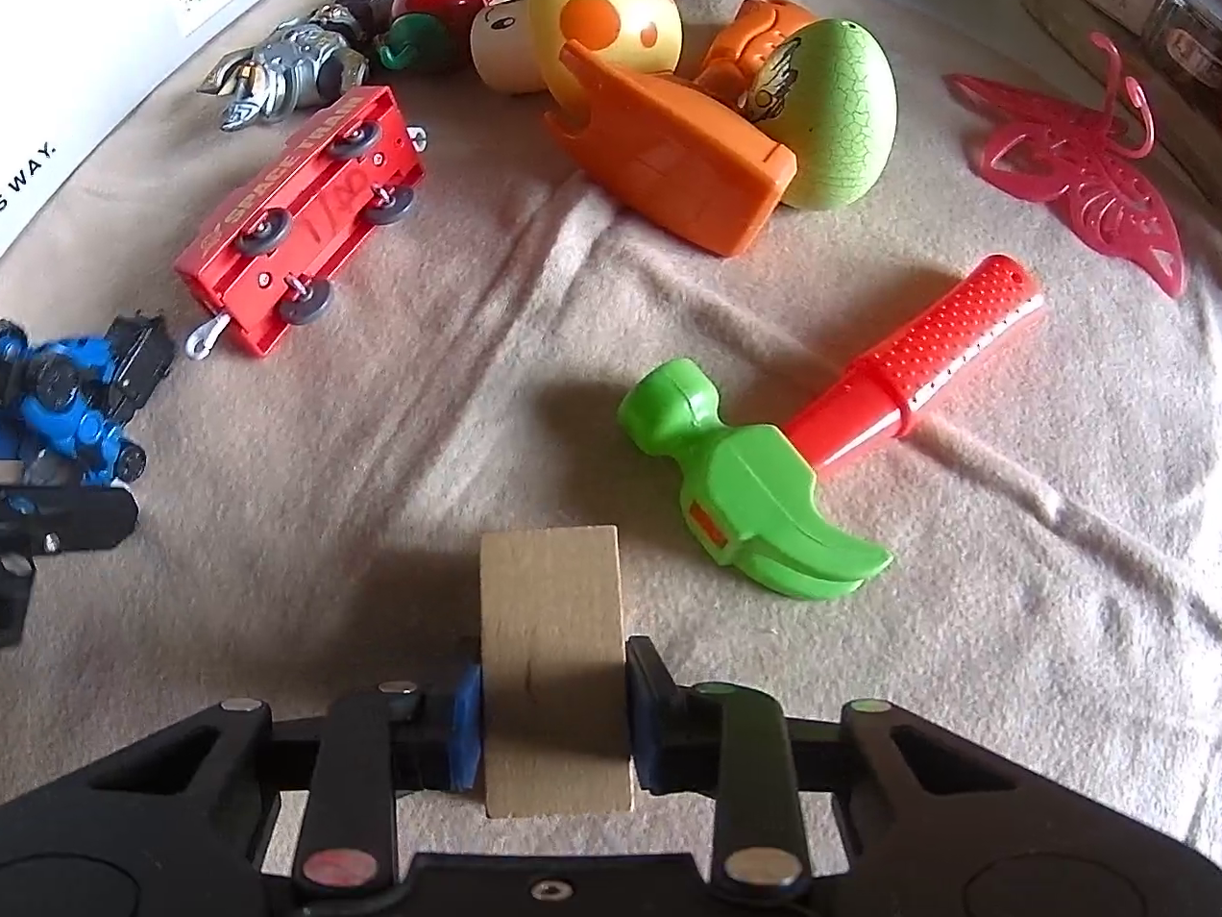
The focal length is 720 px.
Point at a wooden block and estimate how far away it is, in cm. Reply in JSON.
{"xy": [550, 593], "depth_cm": 12.7}
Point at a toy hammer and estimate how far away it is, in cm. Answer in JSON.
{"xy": [748, 481], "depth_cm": 15.5}
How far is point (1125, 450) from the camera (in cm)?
18.2
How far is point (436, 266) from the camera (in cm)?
20.6
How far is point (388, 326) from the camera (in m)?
0.199
